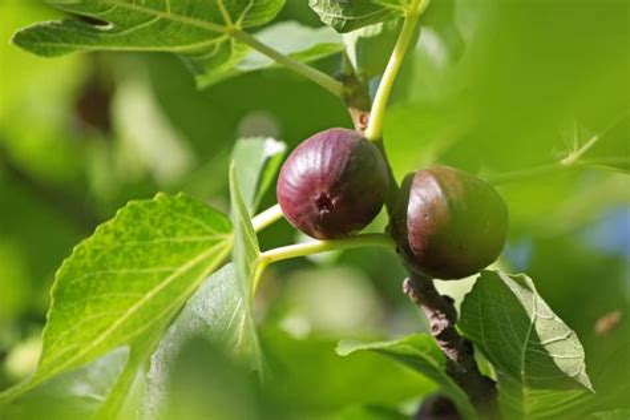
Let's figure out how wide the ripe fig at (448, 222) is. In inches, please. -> 1.7 in
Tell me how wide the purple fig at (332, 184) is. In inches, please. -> 1.7 in
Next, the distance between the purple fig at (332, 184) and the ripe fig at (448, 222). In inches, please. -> 1.8 in
